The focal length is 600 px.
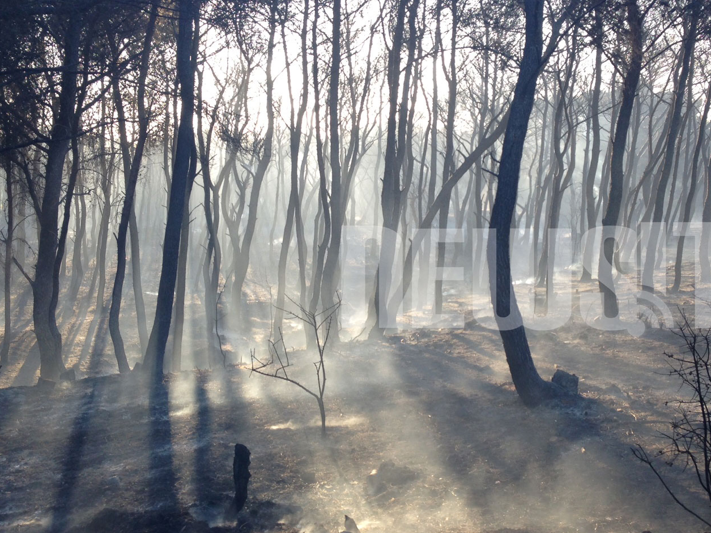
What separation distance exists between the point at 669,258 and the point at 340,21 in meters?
18.8

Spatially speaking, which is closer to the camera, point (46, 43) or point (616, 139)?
point (46, 43)

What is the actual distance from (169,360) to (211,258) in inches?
168

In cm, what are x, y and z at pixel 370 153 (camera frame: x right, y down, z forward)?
(154, -1154, 6138)

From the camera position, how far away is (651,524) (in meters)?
5.25

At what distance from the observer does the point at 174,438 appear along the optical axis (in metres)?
8.16

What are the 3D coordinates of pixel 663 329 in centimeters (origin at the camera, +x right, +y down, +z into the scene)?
(624, 127, 1198)

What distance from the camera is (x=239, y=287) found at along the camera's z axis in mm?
21597

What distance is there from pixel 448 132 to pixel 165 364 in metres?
10.4

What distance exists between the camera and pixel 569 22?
10039 millimetres

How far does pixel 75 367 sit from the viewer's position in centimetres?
1610

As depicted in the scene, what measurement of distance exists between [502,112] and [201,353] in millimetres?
11701

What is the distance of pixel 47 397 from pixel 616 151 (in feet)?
37.1

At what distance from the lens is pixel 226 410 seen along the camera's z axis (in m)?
9.31

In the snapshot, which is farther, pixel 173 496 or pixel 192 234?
pixel 192 234

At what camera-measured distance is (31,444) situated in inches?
311

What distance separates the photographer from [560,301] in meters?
17.2

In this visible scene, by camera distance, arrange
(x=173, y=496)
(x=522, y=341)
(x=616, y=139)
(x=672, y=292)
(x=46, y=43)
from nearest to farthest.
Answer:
(x=173, y=496)
(x=522, y=341)
(x=46, y=43)
(x=616, y=139)
(x=672, y=292)

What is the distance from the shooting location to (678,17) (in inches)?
437

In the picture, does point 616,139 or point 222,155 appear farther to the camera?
point 222,155

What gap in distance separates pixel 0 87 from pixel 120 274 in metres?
4.73

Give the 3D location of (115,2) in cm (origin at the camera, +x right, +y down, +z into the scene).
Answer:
(-317, -349, 805)

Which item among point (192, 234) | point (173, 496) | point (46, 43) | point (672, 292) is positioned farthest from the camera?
point (192, 234)
